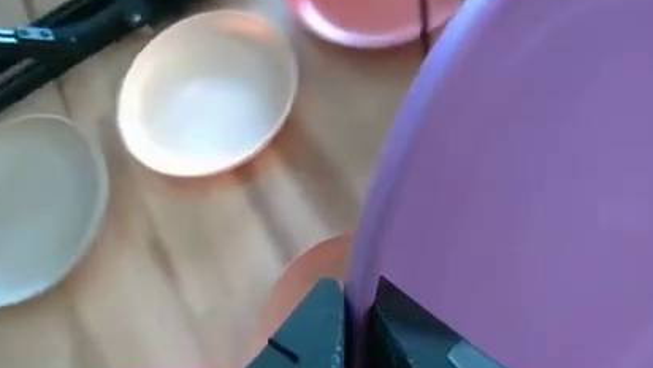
* **sensor-to-spot at pixel [530, 310] distance:** 14.7 cm
* **the spot at pixel [306, 270] depth from viewpoint:** 42.8 cm
* **the spot at pixel [531, 270] camera range:** 14.4 cm
